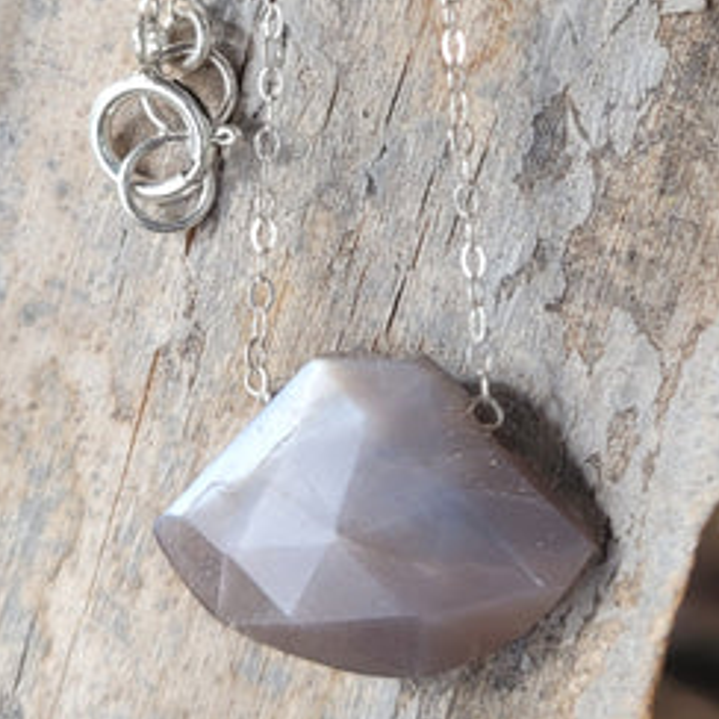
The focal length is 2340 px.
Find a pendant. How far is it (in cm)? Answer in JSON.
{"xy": [375, 525], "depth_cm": 11.2}
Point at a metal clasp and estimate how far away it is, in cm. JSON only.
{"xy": [169, 122], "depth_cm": 11.9}
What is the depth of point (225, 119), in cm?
11.9
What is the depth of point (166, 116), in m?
0.12
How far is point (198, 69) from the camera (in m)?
0.12
